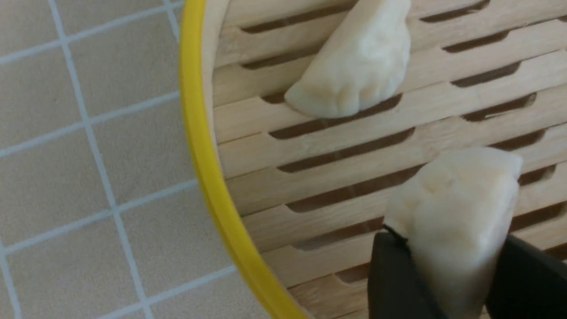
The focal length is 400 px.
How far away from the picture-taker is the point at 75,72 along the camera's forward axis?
0.610ft

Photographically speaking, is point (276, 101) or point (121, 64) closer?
point (276, 101)

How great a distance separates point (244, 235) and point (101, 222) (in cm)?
9.3

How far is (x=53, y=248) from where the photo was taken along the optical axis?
0.173 metres

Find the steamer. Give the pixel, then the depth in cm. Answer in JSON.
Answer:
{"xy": [194, 110], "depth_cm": 11.6}

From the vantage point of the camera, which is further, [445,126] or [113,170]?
[113,170]

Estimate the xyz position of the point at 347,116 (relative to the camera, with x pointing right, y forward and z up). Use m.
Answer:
(0.024, 0.155, 0.019)

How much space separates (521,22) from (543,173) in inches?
2.51

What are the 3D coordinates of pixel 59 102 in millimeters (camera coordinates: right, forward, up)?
(-103, 183, 28)

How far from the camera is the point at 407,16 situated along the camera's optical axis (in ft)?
0.544

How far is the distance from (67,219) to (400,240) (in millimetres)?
143

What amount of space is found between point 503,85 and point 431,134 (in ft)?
0.122

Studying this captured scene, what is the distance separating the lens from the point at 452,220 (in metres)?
0.105

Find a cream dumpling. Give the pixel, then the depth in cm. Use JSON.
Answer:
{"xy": [451, 208], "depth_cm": 10.7}

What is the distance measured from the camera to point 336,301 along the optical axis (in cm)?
14.6

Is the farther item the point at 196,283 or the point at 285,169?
the point at 196,283

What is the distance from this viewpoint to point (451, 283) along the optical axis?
10.2 centimetres

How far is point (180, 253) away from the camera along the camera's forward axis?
0.175m

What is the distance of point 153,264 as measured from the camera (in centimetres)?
17.4
